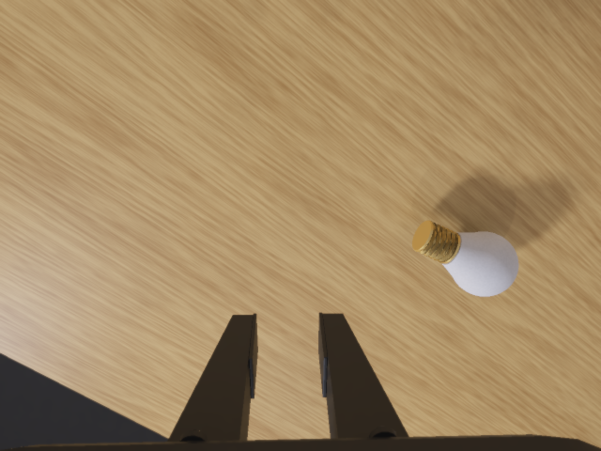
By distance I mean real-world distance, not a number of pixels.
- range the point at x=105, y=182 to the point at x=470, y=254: 14.7 cm
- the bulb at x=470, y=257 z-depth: 18.9 cm
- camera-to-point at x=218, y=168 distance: 19.3 cm
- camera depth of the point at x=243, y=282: 21.7 cm
